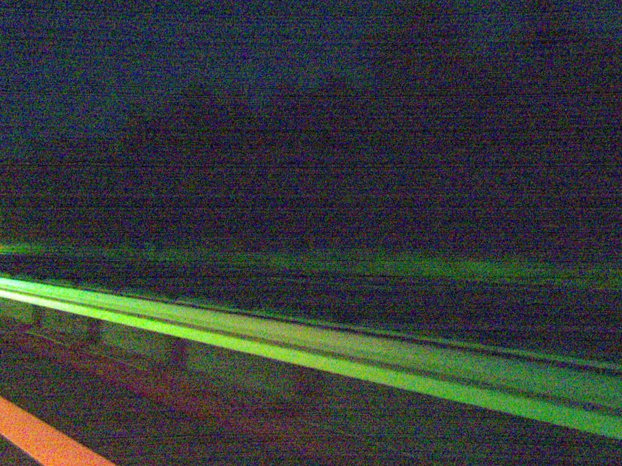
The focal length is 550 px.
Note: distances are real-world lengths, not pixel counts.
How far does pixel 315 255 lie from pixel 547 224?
14225 mm

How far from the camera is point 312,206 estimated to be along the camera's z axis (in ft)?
121

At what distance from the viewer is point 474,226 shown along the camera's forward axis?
28.7m

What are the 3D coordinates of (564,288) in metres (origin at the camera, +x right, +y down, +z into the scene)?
(9.62, 2.06, 20.17)

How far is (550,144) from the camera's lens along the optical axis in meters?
24.6

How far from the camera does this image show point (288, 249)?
1431 inches

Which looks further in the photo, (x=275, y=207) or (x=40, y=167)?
(x=40, y=167)

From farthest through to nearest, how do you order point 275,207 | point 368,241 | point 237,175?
1. point 237,175
2. point 275,207
3. point 368,241

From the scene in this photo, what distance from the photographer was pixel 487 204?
27709mm

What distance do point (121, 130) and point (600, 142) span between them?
152 feet

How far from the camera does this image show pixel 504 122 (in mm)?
27217

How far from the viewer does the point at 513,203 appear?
2641 centimetres

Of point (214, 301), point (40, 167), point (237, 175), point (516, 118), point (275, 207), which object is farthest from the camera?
point (40, 167)

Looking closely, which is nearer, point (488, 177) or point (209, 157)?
point (488, 177)

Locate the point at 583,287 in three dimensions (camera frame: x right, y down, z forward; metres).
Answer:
(10.53, 2.03, 20.48)

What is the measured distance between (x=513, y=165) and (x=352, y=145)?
12356 mm

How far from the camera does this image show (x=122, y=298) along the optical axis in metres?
13.6

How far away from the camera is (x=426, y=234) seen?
3101 cm

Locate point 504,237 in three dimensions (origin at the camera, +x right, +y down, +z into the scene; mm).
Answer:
(9878, 259, 27310)

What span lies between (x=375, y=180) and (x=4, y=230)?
222ft

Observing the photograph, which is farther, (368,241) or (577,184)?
(368,241)

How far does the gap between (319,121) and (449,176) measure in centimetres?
1399

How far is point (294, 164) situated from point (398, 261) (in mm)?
13538
